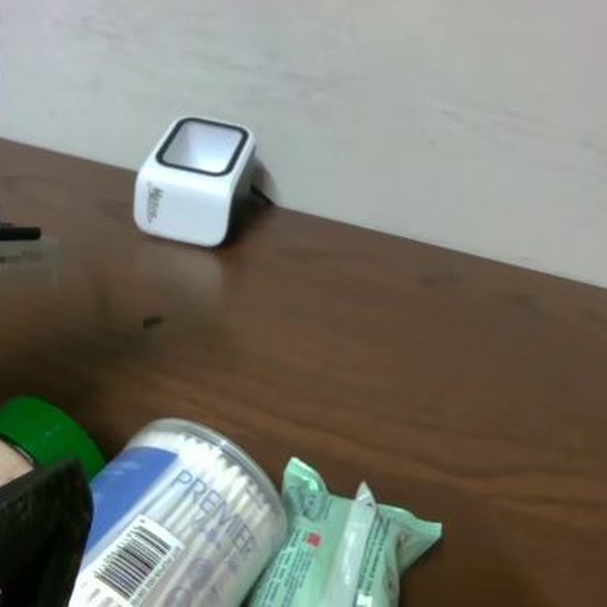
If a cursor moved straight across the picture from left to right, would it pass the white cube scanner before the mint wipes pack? yes
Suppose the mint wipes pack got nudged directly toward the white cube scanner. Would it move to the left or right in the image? left
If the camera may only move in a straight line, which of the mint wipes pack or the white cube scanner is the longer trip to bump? the white cube scanner
